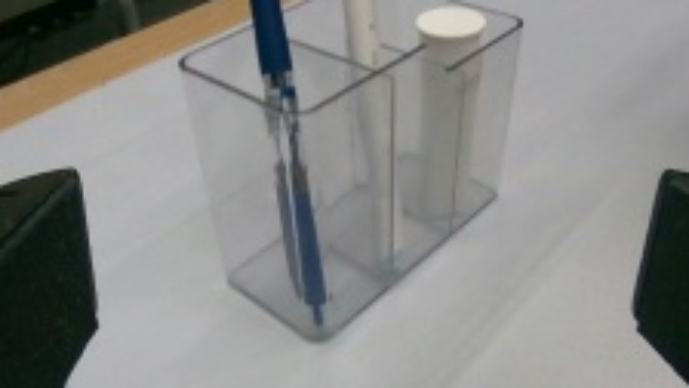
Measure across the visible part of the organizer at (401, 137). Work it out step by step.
Physical span ≈ 13.3 cm
Edges: (212, 216), (511, 78)
Span in pixels = √((511 − 212)² + (216 − 78)²) = 329 px
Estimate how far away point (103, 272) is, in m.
0.302
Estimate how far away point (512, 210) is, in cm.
31.3
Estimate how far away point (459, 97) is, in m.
0.252
